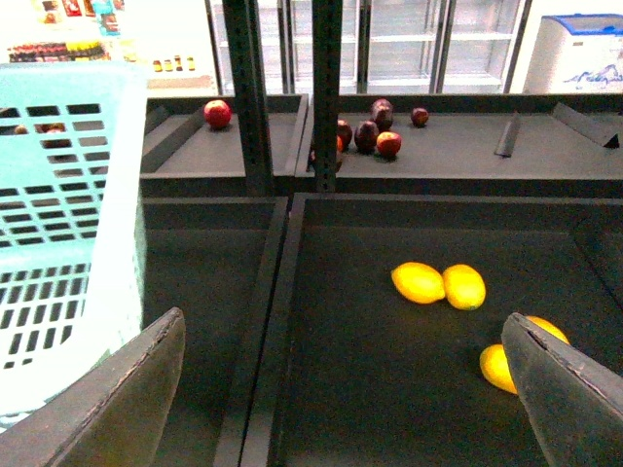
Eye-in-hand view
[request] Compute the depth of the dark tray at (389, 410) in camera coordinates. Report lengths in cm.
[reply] 51.0 cm.
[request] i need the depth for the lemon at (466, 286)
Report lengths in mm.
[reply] 642 mm.
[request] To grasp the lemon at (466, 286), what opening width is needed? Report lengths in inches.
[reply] 2.5 in.
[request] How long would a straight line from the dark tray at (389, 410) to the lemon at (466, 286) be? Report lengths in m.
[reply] 0.250 m.
